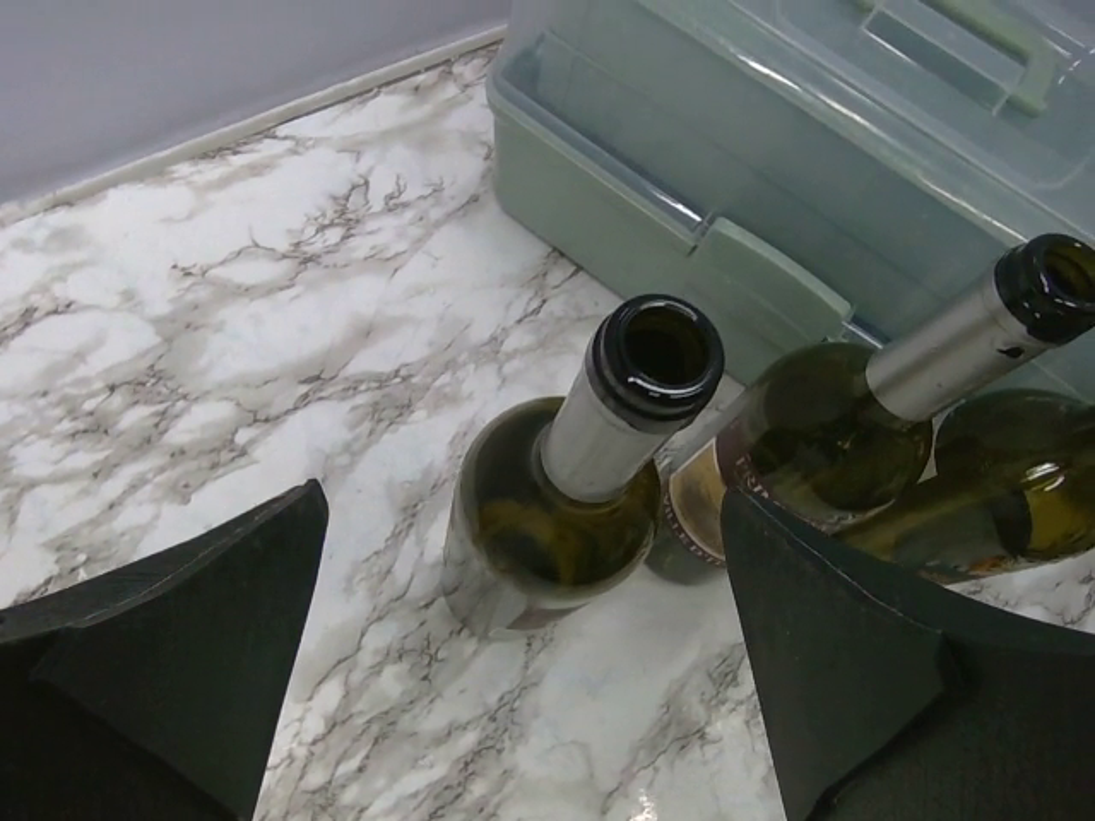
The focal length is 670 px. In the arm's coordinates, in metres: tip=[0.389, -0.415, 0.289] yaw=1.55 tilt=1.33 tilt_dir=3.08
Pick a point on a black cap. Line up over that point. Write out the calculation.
Black cap: pixel (1047, 274)
Spot straight below the gripper: (453, 651)
Offset right in the image ≈ 0.133 m
Offset up in the image ≈ 0.062 m
Image right, in the arm's axes = (cos(yaw), sin(yaw)) = (cos(1.55), sin(1.55)) = (0.021, 1.000)
Image up, in the arm's axes = (-sin(yaw), cos(yaw)) = (-1.000, 0.021)
Move = offset right · image right + offset up · image up = 0.133 · (0.021, 1.000) + 0.062 · (-1.000, 0.021) = (-0.059, 0.134) m
Goal = tip + move = (0.389, -0.415) + (-0.059, 0.134) = (0.330, -0.281) m
Distance to move = √((-0.059)² + 0.134²) = 0.146 m
Already lined up (within 0.02 m)? 0.146 ≥ 0.02, so no
